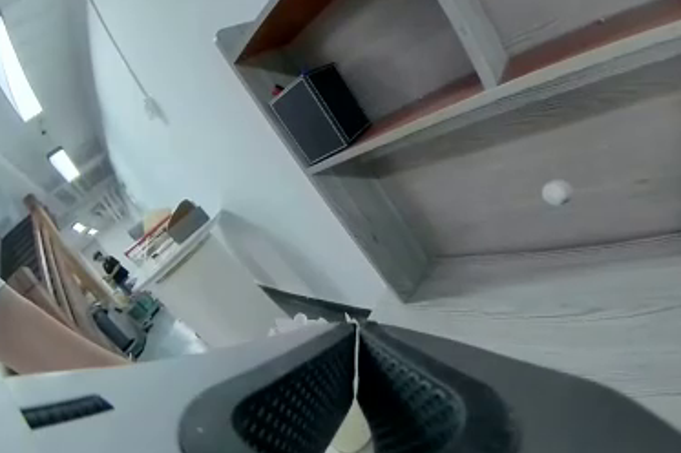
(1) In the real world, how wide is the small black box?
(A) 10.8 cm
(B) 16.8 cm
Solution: A
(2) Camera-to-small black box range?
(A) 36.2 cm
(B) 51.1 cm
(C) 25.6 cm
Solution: A
